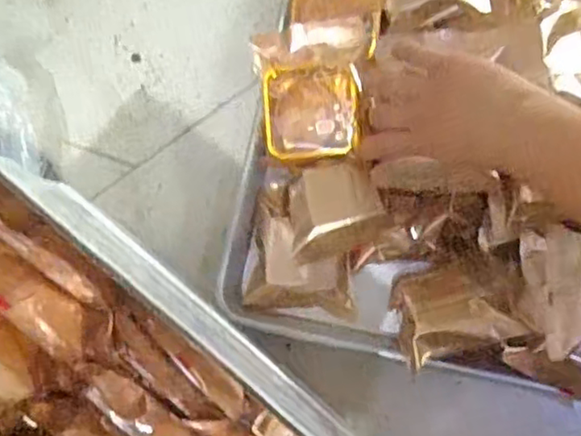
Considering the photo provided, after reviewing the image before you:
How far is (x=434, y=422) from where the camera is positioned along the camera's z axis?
0.595 metres

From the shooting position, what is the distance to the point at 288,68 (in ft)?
1.948

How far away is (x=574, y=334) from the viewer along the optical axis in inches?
20.15

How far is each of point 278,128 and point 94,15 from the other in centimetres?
25.2

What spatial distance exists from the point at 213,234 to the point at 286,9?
9.12 inches

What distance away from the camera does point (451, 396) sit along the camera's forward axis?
1.959 feet

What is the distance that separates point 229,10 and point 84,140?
0.670 feet

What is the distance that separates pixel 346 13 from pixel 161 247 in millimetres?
286

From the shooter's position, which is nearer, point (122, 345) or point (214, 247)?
point (122, 345)

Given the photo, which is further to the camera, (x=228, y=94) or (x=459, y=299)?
(x=228, y=94)

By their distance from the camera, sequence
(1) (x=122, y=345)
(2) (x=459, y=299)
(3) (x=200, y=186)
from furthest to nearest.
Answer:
(3) (x=200, y=186) > (2) (x=459, y=299) > (1) (x=122, y=345)

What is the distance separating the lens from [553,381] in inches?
22.53

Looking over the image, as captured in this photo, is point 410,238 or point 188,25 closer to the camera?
point 410,238

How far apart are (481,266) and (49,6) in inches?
20.36

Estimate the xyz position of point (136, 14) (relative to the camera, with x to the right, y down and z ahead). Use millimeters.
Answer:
(-163, -217, 690)

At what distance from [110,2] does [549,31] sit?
0.446 m

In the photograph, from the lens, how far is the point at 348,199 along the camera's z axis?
1.921ft

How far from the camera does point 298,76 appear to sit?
59.4cm

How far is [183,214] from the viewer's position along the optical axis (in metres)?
0.642

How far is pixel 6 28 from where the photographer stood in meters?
0.672

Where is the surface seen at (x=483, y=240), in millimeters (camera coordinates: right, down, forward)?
(180, 21, 595)

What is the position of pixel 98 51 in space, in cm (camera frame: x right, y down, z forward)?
(-20.0, -17.4, 68.0)

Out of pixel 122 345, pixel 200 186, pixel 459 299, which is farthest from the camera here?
pixel 200 186
